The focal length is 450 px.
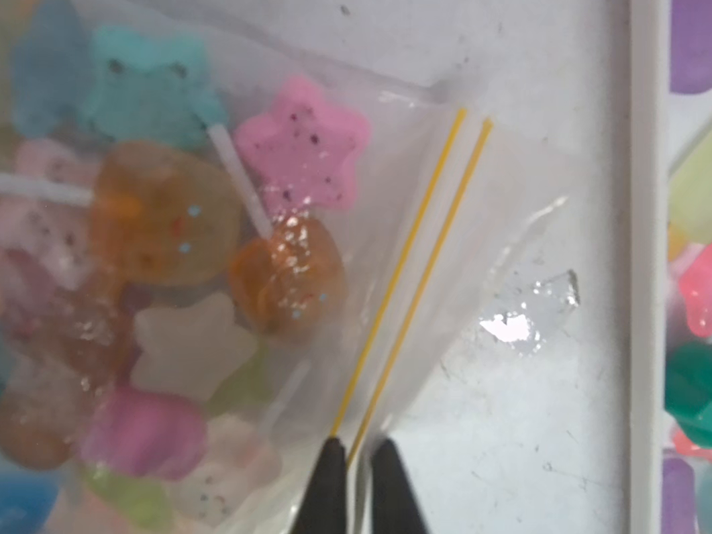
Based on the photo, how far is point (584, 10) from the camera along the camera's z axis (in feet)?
0.279

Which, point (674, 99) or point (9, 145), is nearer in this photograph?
point (9, 145)

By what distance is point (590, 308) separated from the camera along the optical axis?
10.9cm

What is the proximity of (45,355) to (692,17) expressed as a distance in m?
0.135

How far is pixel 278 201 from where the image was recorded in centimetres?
8.1

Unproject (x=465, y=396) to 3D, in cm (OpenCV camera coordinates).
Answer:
(2.6, 2.8, 11.3)

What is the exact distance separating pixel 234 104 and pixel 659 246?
91 millimetres

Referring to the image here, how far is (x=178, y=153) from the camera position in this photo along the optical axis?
7.4 cm

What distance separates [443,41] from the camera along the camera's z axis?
0.083m

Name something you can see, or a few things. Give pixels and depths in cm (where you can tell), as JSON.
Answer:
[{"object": "ziploc bag", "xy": [429, 202]}, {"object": "tray", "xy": [645, 229], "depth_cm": 9.7}]

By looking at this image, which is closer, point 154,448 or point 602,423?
point 154,448

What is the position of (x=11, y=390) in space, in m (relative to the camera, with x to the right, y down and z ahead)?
(-0.058, 0.019, 0.081)

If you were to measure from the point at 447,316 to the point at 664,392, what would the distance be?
0.178ft

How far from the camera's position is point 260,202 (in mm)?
80

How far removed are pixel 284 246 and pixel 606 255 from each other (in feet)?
0.245

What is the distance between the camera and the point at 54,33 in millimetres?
68

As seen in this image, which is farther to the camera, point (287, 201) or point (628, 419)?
point (628, 419)

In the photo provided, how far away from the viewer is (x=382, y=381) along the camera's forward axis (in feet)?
0.352
